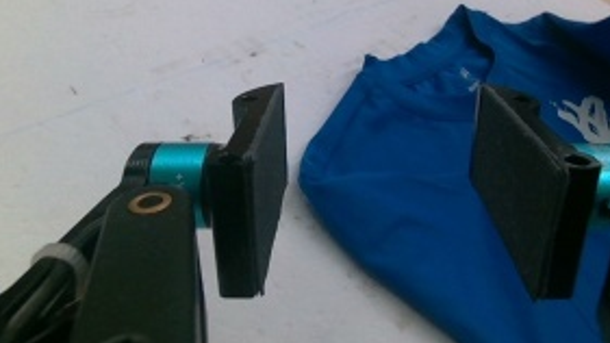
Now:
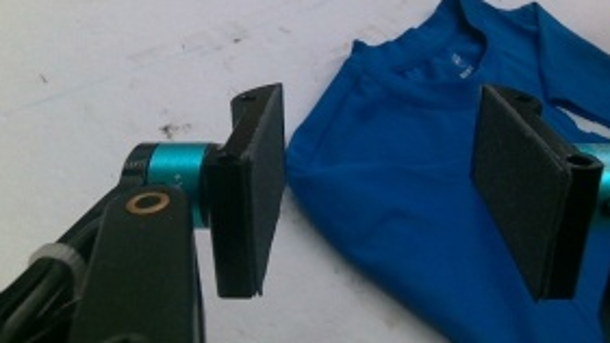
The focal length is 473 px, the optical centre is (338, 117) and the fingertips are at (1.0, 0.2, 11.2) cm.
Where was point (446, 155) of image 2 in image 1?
[453, 165]
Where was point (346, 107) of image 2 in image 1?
[358, 118]
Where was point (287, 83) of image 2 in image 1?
[299, 93]
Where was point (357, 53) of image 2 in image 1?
[368, 66]
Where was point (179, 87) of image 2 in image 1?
[199, 99]
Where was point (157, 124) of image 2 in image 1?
[179, 134]
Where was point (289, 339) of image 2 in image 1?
[304, 339]
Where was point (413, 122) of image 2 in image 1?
[422, 134]
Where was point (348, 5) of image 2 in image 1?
[360, 20]
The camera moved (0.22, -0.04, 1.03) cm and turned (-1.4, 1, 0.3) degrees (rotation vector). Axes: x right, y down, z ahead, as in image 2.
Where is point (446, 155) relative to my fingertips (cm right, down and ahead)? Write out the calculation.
Match in image 1: (453, 165)
Lens distortion: small
Without the rotation = (453, 165) rotated by (1.4, -1, -0.3) degrees = (444, 153)
Parallax in x = 444 - 446 = -2 px, too small to triangulate
Depth by eye ~ 24.4 cm
Right of the camera = (x - centre x) * depth / focal length = (446 - 338) * 24.4 / 473 = 5.6 cm
Down from the camera = (y - centre y) * depth / focal length = (155 - 117) * 24.4 / 473 = 2.0 cm
From the fingertips = (right, down, depth) - fingertips = (5.6, 2.0, 24.4) - (1.0, 0.2, 11.2) = (4.6, 1.8, 13.2) cm
Between the fingers? no
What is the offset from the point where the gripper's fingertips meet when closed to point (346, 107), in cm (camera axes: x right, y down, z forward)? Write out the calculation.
Match in image 1: (358, 118)
Lens distortion: small
Without the rotation = (358, 118) rotated by (1.4, -1, -0.3) degrees = (350, 106)
Parallax in x = 350 - 346 = 4 px, too small to triangulate
Depth by eye ~ 23.9 cm
Right of the camera = (x - centre x) * depth / focal length = (346 - 338) * 23.9 / 473 = 0.4 cm
Down from the camera = (y - centre y) * depth / focal length = (107 - 117) * 23.9 / 473 = -0.5 cm
From the fingertips = (right, down, depth) - fingertips = (0.4, -0.5, 23.9) - (1.0, 0.2, 11.2) = (-0.6, -0.7, 12.7) cm
Between the fingers? no
